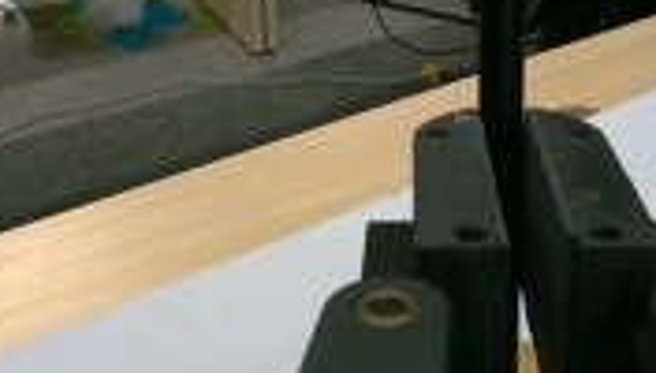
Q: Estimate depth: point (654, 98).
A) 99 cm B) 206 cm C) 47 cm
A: C) 47 cm
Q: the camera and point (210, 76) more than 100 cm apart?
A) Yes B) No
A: A) Yes
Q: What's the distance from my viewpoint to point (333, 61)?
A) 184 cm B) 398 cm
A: A) 184 cm
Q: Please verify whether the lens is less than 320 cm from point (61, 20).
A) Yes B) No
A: A) Yes
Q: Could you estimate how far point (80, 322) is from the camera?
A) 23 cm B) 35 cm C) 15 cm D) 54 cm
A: B) 35 cm
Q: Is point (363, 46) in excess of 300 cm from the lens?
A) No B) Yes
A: A) No
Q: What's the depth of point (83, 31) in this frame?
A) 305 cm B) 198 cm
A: B) 198 cm
